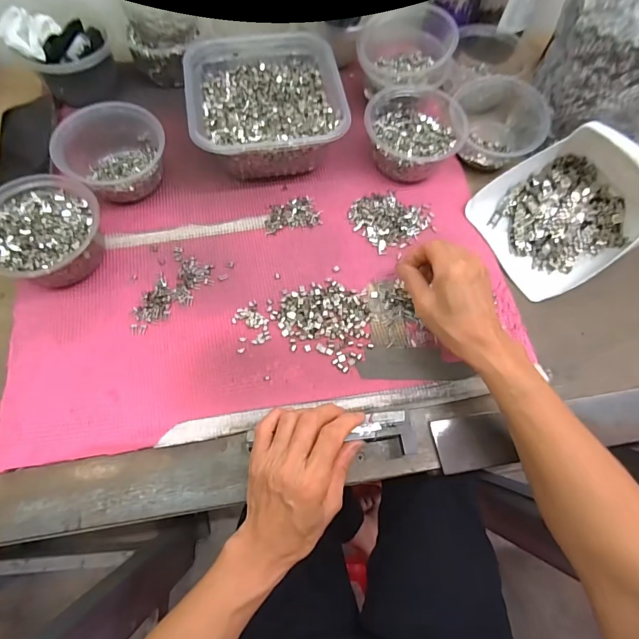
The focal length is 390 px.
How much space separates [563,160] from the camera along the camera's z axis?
484 mm

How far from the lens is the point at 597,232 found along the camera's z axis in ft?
1.509

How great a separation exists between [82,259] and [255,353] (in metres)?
0.195

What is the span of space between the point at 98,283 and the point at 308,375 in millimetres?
246

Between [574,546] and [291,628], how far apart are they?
0.329 metres

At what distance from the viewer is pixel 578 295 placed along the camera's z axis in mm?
442

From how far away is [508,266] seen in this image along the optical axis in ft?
1.496

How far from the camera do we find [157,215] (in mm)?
456

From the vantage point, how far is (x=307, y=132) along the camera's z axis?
1.431ft

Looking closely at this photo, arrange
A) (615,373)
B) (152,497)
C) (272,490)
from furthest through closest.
1. (615,373)
2. (152,497)
3. (272,490)

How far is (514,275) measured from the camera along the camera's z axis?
45.3 cm

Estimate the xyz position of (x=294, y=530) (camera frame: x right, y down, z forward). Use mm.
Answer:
(-20, 163, 304)

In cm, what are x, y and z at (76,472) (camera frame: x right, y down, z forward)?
(-22.1, 13.9, 35.6)

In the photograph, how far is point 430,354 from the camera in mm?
405

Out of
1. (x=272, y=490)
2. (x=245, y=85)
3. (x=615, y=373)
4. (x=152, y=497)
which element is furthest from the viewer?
(x=245, y=85)

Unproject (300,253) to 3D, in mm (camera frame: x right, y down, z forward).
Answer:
(-22, -75, 445)

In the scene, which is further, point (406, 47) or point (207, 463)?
point (406, 47)

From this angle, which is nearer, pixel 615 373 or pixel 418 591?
pixel 615 373

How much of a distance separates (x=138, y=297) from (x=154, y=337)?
0.050 meters

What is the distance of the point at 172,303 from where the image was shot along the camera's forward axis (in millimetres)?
411

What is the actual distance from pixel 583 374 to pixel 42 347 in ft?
1.818

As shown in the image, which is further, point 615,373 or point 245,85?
point 245,85

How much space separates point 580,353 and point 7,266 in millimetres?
582
